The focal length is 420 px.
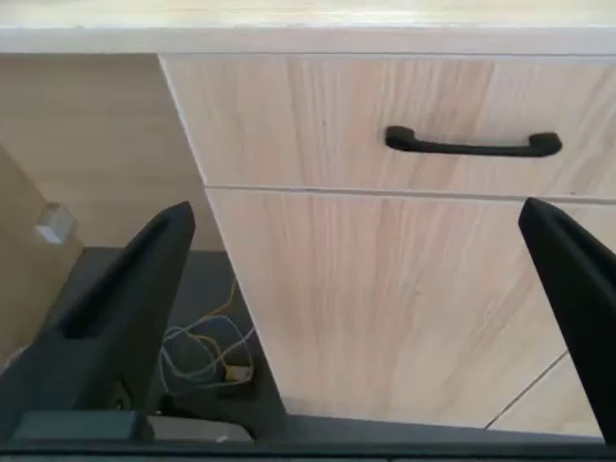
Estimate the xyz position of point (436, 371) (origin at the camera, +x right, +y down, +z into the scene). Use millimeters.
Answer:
(217, 237, 695)

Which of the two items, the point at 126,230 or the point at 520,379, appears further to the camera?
the point at 126,230

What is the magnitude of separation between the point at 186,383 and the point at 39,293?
0.504 meters

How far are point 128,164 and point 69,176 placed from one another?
0.627 ft

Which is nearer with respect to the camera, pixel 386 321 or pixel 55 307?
pixel 386 321

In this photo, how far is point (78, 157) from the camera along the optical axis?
1.093m

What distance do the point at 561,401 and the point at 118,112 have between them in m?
1.089

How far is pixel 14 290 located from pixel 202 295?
478 millimetres

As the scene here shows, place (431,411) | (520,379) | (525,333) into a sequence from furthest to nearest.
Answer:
(431,411), (520,379), (525,333)

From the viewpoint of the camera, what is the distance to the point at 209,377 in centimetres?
114.5

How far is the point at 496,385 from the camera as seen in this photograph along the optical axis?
28.33 inches

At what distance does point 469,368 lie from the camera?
669 mm

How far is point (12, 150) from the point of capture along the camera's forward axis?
1.103 meters

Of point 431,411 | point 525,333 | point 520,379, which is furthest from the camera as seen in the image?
point 431,411

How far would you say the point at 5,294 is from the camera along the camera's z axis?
43.83 inches

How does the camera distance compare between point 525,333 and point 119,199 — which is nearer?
point 525,333

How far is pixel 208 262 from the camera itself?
1.318 m

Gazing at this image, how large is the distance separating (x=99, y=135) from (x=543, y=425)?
1209 millimetres

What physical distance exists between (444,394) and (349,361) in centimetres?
23.6

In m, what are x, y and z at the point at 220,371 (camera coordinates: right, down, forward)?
(-0.238, 0.382, 1.151)

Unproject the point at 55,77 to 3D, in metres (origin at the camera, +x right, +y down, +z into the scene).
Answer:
(-0.535, -0.326, 0.912)

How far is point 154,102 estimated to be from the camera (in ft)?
3.057

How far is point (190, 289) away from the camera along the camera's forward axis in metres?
1.278
